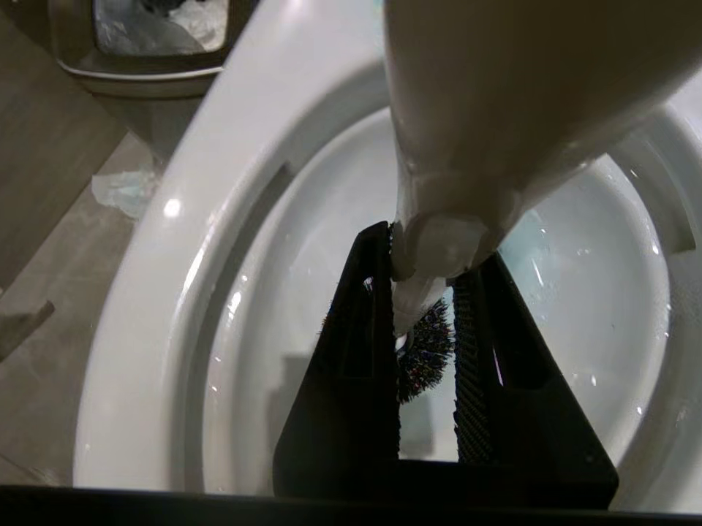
Between the spot at (263, 356) and the spot at (64, 104), the one closer to the camera is the spot at (263, 356).
Between the spot at (12, 178) and the spot at (106, 217), the more distant from the lens is the spot at (106, 217).
Measured from the camera, the farther of the spot at (608, 227) and the spot at (4, 399) is the spot at (4, 399).
From where the picture was taken, the spot at (499, 395) is about 8.0 cm away.
The spot at (64, 104) lies at a distance from the spot at (263, 356) of about 46.4 cm.
The spot at (106, 217) lies at a distance from the spot at (608, 227) of about 65.2 cm.
